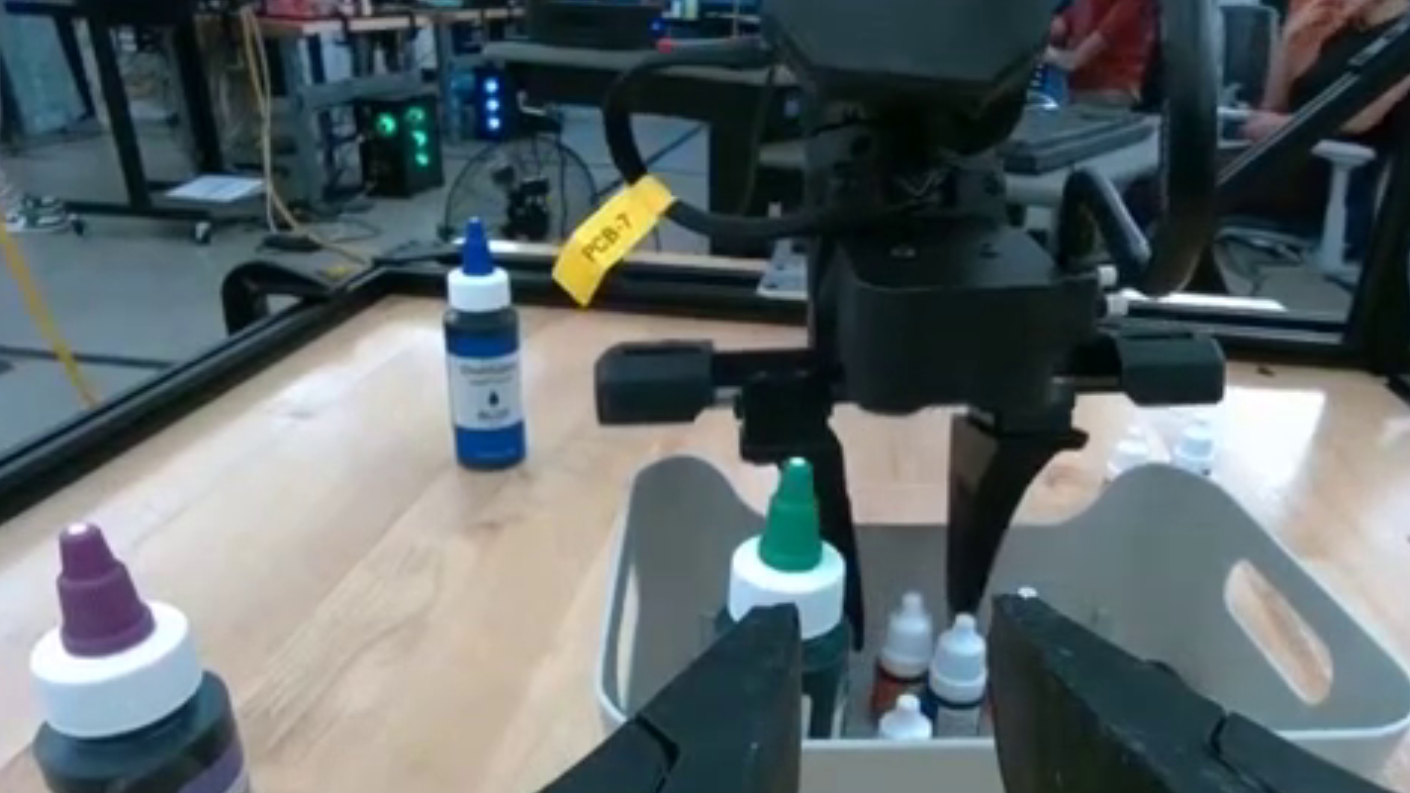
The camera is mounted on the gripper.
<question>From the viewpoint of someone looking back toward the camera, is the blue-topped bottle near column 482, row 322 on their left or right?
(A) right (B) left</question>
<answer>A</answer>
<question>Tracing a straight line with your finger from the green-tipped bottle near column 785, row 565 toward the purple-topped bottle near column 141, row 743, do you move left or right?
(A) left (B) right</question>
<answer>A</answer>
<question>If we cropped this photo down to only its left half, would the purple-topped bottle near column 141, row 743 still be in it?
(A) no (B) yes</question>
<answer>B</answer>
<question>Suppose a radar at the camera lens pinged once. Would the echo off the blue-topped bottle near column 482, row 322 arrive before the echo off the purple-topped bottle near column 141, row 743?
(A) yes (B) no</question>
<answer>B</answer>
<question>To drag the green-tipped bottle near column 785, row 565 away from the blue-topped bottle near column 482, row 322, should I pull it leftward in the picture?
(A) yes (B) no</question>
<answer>B</answer>
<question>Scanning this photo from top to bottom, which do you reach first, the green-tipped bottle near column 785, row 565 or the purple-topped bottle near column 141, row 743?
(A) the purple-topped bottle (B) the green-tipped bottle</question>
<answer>B</answer>
